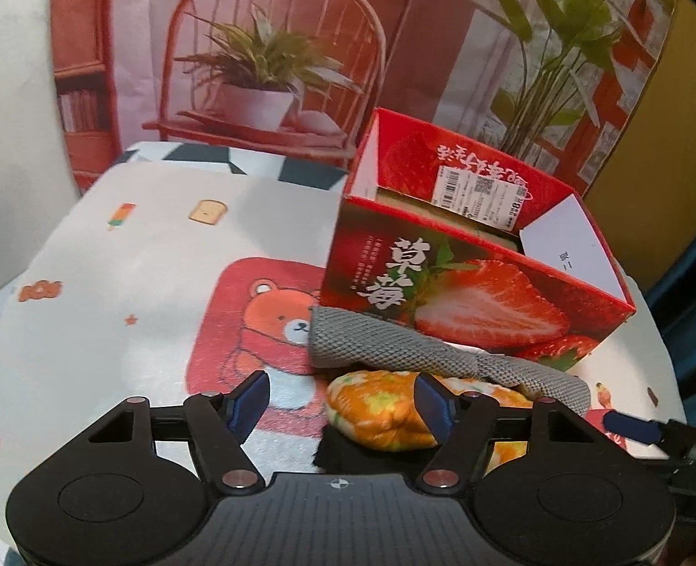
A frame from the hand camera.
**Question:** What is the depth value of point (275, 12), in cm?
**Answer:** 42.4 centimetres

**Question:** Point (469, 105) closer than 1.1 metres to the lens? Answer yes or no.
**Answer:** yes

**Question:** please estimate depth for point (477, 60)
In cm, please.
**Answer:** 46.3 centimetres

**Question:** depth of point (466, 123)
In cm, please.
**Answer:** 56.1 centimetres

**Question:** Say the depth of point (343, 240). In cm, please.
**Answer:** 26.4 centimetres

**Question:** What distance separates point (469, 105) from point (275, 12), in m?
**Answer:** 0.378 metres

